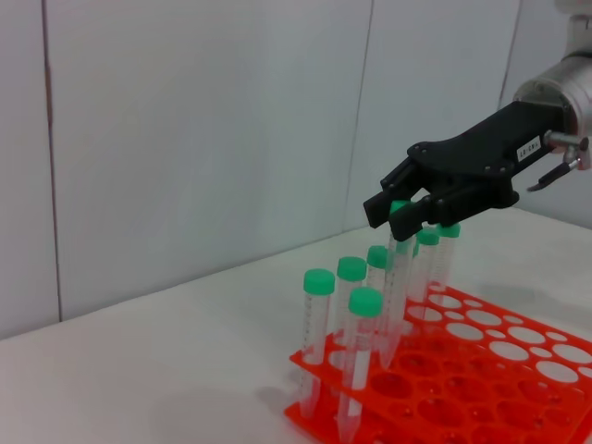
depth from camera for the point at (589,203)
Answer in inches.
35.3 inches
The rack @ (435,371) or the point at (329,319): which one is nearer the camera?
the rack @ (435,371)
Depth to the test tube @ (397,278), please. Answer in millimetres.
393 millimetres
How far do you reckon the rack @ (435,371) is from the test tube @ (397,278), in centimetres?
7.2 centimetres
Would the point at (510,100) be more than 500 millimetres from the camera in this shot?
yes
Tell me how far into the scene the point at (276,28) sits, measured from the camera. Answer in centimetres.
58.5 centimetres
